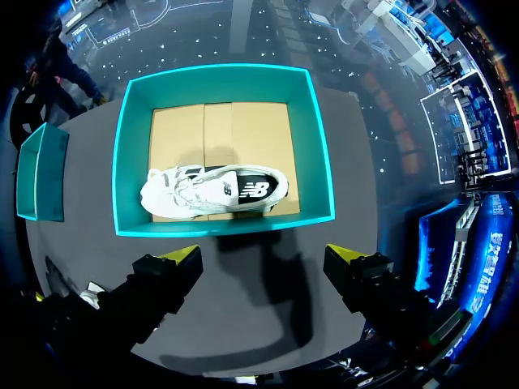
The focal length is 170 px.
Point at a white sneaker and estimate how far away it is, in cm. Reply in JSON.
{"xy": [181, 192], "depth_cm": 27.1}
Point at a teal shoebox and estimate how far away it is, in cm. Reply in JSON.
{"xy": [253, 83], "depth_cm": 31.9}
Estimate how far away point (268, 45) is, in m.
0.519
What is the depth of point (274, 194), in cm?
27.6
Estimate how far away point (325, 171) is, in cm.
27.6
